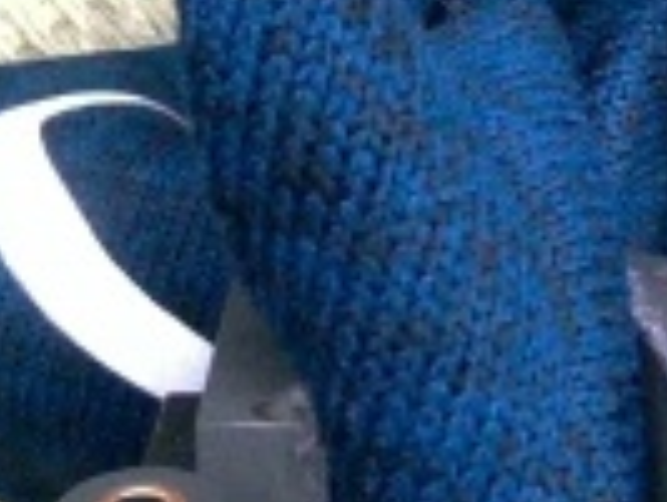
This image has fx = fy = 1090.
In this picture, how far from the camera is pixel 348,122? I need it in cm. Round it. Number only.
8
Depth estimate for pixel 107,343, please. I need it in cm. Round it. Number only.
10
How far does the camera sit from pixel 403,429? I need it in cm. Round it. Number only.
8
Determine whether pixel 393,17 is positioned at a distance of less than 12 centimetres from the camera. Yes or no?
yes
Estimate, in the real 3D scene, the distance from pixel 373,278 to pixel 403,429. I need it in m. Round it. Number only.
0.01
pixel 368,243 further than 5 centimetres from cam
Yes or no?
yes
